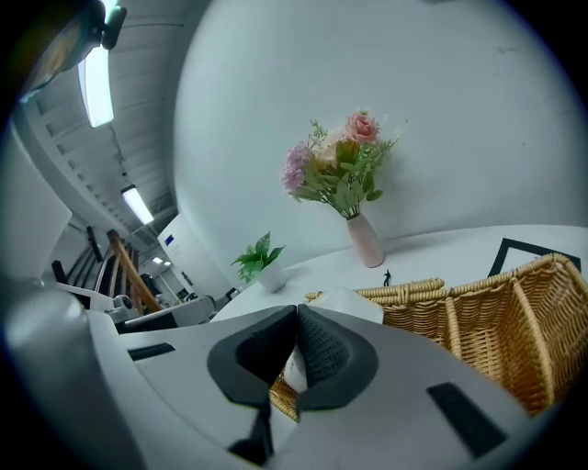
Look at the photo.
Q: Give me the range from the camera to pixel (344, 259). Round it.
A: ~43 cm.
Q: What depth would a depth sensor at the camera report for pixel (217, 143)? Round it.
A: ~57 cm.
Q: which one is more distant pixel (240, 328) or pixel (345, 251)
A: Pixel (345, 251).
